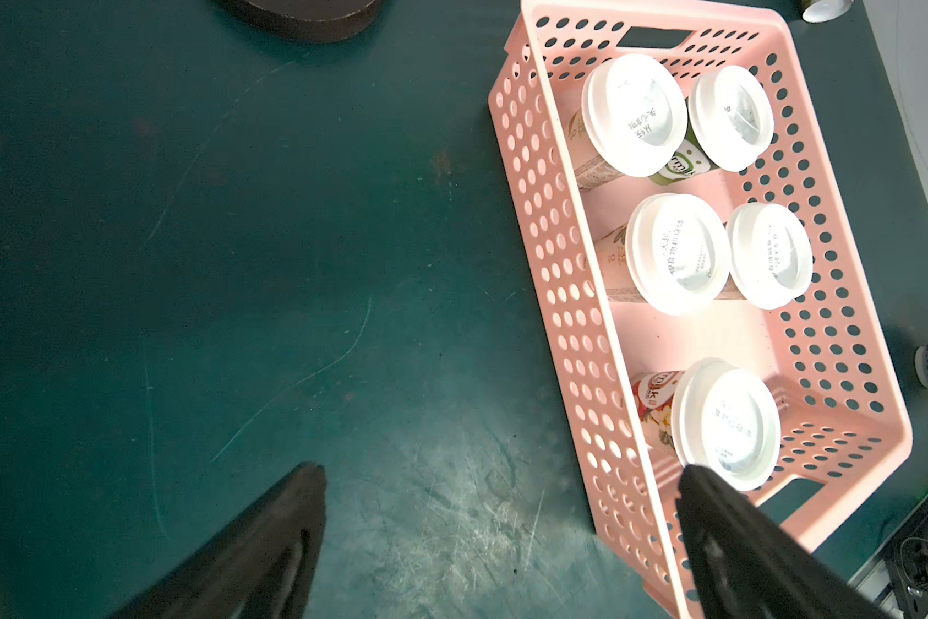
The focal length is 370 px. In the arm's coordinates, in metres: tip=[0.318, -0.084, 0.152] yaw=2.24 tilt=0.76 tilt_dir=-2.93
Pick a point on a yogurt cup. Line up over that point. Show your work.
Yogurt cup: pixel (709, 416)
Where the gripper would land: (412, 413)
Gap right in the picture ≈ 0.153 m
Gap up in the picture ≈ 0.000 m
Picture right, in the arm's axes = (cos(yaw), sin(yaw)) = (cos(2.24), sin(2.24)) = (-0.620, 0.784)
Picture up, in the arm's axes = (-sin(yaw), cos(yaw)) = (-0.784, -0.620)
Move = gap right × picture right + gap up × picture up = 0.153 × (-0.620, 0.784) + 0.000 × (-0.784, -0.620) = (-0.095, 0.120) m
New position = tip + move = (0.318, -0.084) + (-0.095, 0.120) = (0.223, 0.036) m
Length of the move = √((-0.095)² + 0.120²) = 0.153 m
Lined up already (within 0.02 m)? 0.153 ≥ 0.02, so no
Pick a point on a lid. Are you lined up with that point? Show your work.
Lid: pixel (636, 115)
Where the gripper would land: (412, 413)
Gap right in the picture ≈ 0.118 m
Gap up in the picture ≈ 0.168 m
Picture right, in the arm's axes = (cos(yaw), sin(yaw)) = (cos(2.24), sin(2.24)) = (-0.620, 0.784)
Picture up, in the arm's axes = (-sin(yaw), cos(yaw)) = (-0.784, -0.620)
Move = gap right × picture right + gap up × picture up = 0.118 × (-0.620, 0.784) + 0.168 × (-0.784, -0.620) = (-0.205, -0.012) m
New position = tip + move = (0.318, -0.084) + (-0.205, -0.012) = (0.113, -0.096) m
Length of the move = √((-0.205)² + (-0.012)²) = 0.205 m
Lined up (within 0.02 m)? 0.205 ≥ 0.02, so no
